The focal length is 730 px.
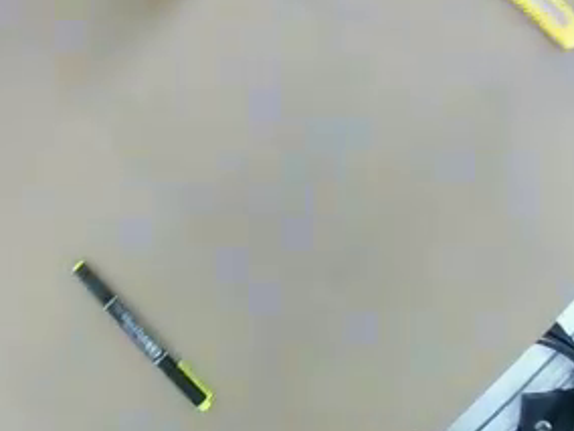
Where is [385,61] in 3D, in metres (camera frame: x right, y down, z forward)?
(0.065, -0.098, 0.464)

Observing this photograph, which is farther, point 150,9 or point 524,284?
point 524,284

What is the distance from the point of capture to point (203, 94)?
0.47 meters

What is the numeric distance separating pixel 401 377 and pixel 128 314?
0.633 feet

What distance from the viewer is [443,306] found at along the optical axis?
49.0 cm

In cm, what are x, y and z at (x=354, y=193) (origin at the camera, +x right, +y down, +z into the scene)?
(4.4, -1.5, 47.6)

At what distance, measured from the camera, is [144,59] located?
1.510ft

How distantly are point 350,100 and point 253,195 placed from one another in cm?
8.8

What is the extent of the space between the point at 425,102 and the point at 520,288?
0.465 feet

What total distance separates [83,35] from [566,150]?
331mm

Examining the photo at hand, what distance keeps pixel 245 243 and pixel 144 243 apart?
6.7 cm

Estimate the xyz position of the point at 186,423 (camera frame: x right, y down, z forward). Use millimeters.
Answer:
(-68, 147, 498)

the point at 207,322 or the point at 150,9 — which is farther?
the point at 207,322

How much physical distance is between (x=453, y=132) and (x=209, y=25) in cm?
17.2

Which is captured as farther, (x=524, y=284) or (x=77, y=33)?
(x=524, y=284)

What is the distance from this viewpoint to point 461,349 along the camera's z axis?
0.49 metres

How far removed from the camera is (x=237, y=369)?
493 mm

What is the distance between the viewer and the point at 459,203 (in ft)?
1.57

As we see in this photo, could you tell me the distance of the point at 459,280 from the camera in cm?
48.7

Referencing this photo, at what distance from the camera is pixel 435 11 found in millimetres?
459

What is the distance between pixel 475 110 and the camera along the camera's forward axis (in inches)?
18.49
